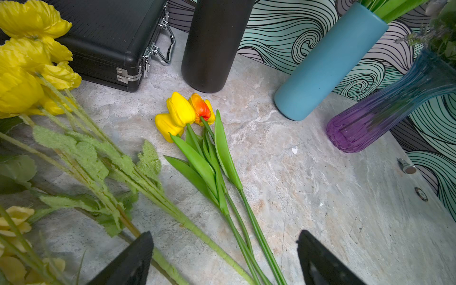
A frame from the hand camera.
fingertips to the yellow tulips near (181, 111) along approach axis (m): 0.155
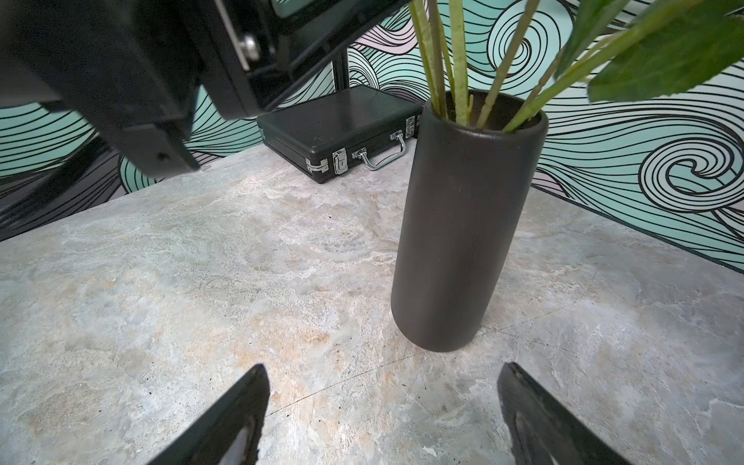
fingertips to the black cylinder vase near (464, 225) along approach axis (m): 0.091
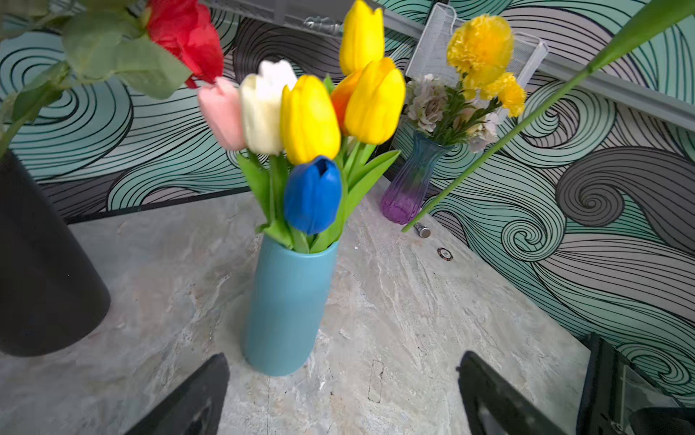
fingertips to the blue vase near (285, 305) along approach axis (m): 0.124
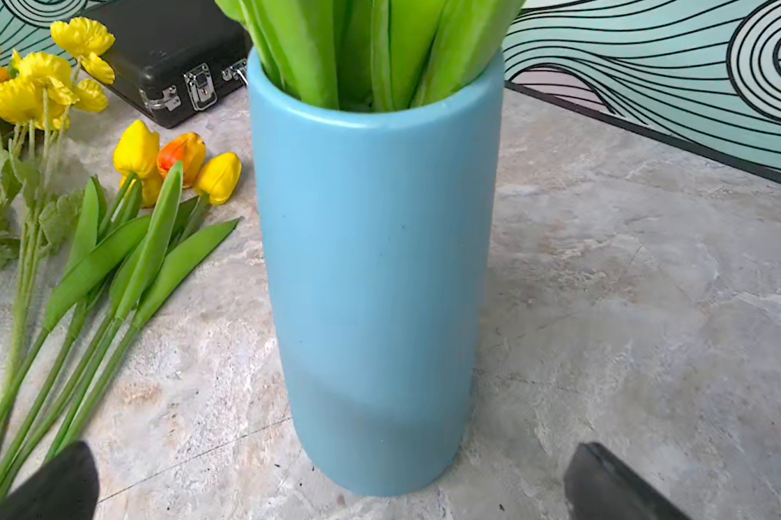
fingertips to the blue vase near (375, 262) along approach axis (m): 0.059
